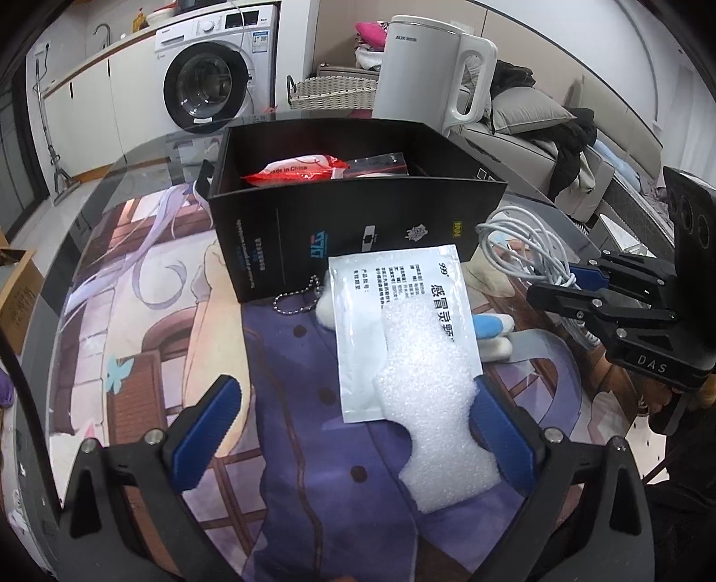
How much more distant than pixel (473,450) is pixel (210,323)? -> 5.0 cm
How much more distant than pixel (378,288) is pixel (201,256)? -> 3.9 cm
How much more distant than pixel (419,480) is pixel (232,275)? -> 4.2 cm
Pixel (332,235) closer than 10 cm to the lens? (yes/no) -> no
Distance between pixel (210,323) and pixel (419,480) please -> 13.8 cm
